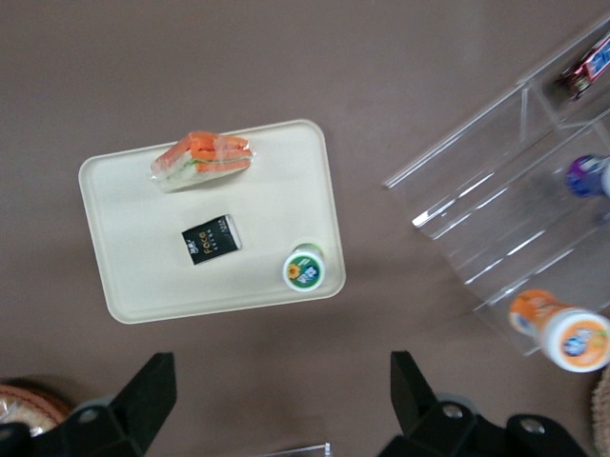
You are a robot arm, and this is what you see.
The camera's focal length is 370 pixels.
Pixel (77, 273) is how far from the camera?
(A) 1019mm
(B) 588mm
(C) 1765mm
B
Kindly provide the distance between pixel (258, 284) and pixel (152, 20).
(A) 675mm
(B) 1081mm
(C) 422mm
C
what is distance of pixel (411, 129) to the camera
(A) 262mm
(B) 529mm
B
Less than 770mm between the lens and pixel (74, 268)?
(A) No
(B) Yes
B
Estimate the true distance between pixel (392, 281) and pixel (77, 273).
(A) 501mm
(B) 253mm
A
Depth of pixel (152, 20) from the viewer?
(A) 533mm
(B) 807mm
A
